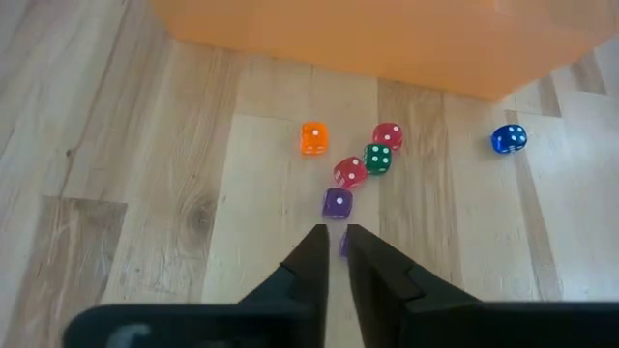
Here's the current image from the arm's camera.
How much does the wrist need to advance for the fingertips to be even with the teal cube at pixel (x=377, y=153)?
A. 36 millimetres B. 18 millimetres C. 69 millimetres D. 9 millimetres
C. 69 millimetres
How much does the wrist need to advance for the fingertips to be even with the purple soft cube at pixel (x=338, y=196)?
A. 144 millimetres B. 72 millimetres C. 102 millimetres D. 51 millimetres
D. 51 millimetres
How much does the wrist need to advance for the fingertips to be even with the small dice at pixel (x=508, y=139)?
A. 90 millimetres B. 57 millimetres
A. 90 millimetres
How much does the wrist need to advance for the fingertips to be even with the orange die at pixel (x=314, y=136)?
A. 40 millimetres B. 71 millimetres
B. 71 millimetres
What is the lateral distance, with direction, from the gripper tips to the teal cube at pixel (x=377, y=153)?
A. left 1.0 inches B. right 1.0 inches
B. right 1.0 inches
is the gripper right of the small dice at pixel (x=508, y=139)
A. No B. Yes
A. No
